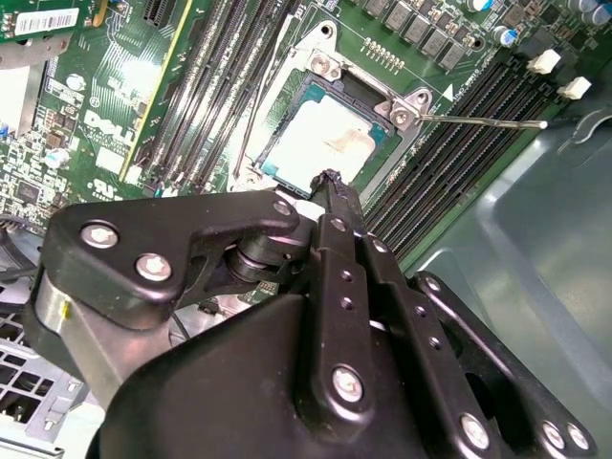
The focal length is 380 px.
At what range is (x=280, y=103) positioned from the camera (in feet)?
0.617

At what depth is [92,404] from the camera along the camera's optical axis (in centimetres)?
19.2

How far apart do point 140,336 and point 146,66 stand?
15.5cm

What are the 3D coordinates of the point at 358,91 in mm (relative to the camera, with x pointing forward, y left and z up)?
(184, -26, 66)

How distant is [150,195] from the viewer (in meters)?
0.218

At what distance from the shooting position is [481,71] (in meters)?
0.179

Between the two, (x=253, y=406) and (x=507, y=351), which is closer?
(x=253, y=406)

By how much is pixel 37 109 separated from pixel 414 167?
0.198m

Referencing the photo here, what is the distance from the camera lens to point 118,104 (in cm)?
19.1

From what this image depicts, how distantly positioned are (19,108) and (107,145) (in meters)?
0.041

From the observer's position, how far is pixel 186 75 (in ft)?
0.587

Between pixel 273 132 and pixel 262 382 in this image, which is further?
pixel 273 132

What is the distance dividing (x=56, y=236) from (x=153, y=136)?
0.134 m

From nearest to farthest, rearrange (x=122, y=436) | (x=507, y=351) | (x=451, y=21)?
(x=122, y=436)
(x=507, y=351)
(x=451, y=21)

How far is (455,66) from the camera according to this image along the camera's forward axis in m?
0.178

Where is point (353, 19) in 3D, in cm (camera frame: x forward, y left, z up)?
(16.9, -2.2, 9.3)

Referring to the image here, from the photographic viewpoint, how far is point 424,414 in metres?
0.072

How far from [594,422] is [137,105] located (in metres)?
0.226

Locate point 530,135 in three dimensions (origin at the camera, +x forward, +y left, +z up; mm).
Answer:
(194, -117, 47)

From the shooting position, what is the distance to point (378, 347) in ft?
0.286

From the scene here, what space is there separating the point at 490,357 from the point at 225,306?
19.7cm

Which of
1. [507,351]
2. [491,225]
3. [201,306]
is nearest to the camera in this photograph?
[507,351]
